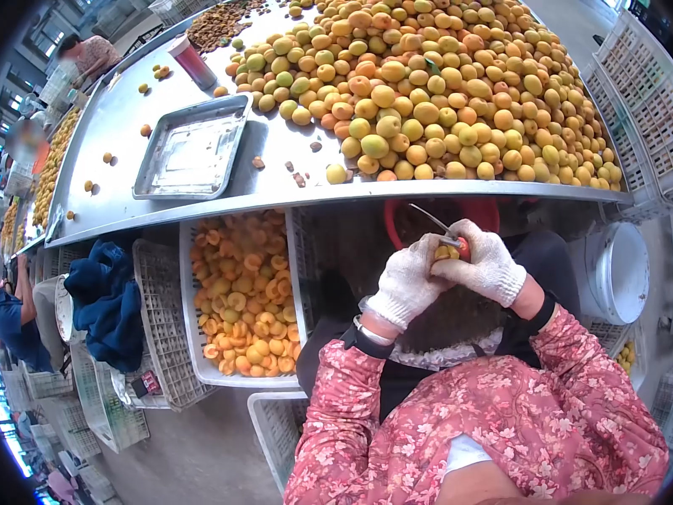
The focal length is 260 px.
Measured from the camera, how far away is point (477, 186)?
384mm

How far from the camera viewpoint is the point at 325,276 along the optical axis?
82.5 centimetres

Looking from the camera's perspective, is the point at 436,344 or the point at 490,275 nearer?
the point at 490,275

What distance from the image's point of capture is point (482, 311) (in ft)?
2.465

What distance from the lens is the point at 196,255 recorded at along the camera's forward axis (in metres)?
0.690

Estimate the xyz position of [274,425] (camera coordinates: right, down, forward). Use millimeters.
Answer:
(-185, 491, 602)

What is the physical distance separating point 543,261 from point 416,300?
0.894ft

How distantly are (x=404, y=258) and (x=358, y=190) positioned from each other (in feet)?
0.525

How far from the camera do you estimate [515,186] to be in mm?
365

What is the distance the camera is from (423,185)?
40.6 cm

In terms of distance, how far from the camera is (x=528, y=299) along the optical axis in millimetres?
256

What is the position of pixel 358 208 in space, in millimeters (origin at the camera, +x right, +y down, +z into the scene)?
(74, -149, 861)

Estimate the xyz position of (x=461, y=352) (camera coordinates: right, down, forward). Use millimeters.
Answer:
(312, 254, 561)

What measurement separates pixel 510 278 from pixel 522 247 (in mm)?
214

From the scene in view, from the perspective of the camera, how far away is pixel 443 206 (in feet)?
2.381

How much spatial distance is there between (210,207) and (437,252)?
1.336ft

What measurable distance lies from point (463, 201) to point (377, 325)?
55.1 cm

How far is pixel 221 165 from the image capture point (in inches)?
19.93

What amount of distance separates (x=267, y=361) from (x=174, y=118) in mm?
696
